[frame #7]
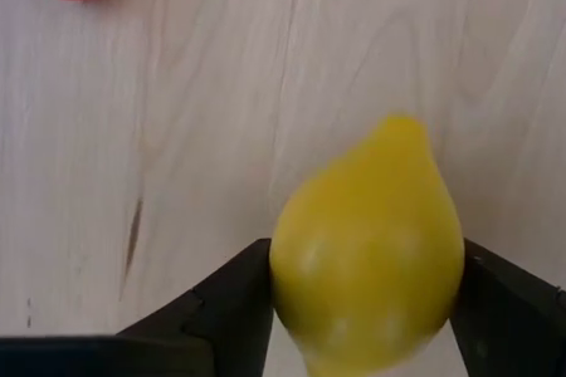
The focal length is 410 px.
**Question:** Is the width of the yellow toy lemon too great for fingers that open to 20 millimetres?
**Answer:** Yes.

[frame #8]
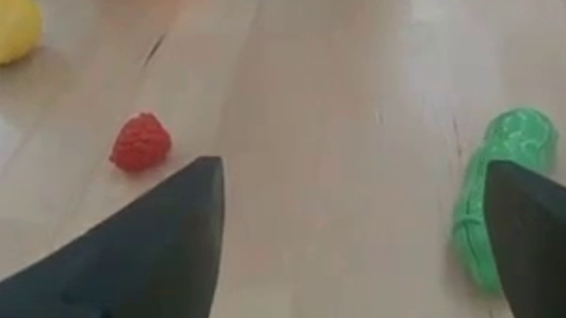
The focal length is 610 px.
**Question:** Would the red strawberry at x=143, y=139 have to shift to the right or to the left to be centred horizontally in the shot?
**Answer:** Right.

